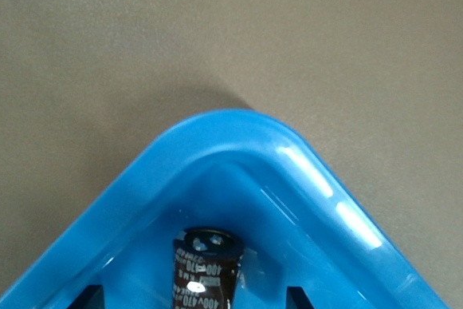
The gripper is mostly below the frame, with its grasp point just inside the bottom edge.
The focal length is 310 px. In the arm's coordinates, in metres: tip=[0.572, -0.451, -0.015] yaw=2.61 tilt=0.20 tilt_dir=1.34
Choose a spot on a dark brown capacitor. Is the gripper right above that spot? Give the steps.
Dark brown capacitor: pixel (202, 307)
Spot straight below the gripper: (195, 303)
Error right in the image ≈ 0.003 m
Error up in the image ≈ 0.026 m
Image right, in the arm's axes = (cos(yaw), sin(yaw)) = (cos(2.61), sin(2.61)) = (-0.862, 0.507)
Image up, in the arm's axes = (-sin(yaw), cos(yaw)) = (-0.507, -0.862)
Move = error right * image right + error up * image up = 0.003 * (-0.862, 0.507) + 0.026 * (-0.507, -0.862) = (-0.016, -0.021) m
Goal = tip + move = (0.572, -0.451) + (-0.016, -0.021) = (0.556, -0.472) m
Distance to move = sqrt((-0.016)^2 + (-0.021)^2) = 0.026 m
Lined up (within 0.02 m)? 0.026 >= 0.02, so no
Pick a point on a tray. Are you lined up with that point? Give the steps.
Tray: pixel (275, 142)
Spot straight below the gripper: (195, 303)
Error right in the image ≈ 0.028 m
Error up in the image ≈ 0.091 m
Image right, in the arm's axes = (cos(yaw), sin(yaw)) = (cos(2.61), sin(2.61)) = (-0.862, 0.507)
Image up, in the arm's axes = (-sin(yaw), cos(yaw)) = (-0.507, -0.862)
Move = error right * image right + error up * image up = 0.028 * (-0.862, 0.507) + 0.091 * (-0.507, -0.862) = (-0.070, -0.064) m
Goal = tip + move = (0.572, -0.451) + (-0.070, -0.064) = (0.502, -0.515) m
Distance to move = sqrt((-0.070)^2 + (-0.064)^2) = 0.095 m
Lined up (within 0.02 m)? 0.095 >= 0.02, so no
